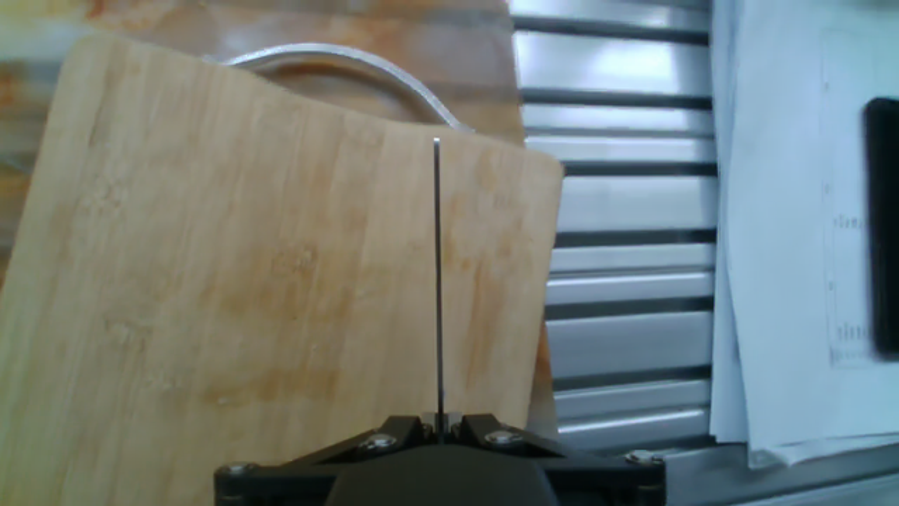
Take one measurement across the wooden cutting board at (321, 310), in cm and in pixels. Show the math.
Actual span ≈ 23.5 cm
Opposite edges: (9, 264), (537, 343)
Span in pixels = √((537 − 9)² + (343 − 264)²) = 534 px
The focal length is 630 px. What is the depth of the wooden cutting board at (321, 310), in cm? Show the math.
Distance = focal length × actual span / span in pixels = 630 × 23.5 / 534 = 27.7 cm
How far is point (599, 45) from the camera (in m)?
0.366
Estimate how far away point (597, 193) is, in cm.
36.1
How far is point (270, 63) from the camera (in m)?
0.306
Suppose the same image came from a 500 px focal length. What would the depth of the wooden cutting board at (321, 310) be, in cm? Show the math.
Distance = focal length × actual span / span in pixels = 500 × 23.5 / 534 = 22.0 cm
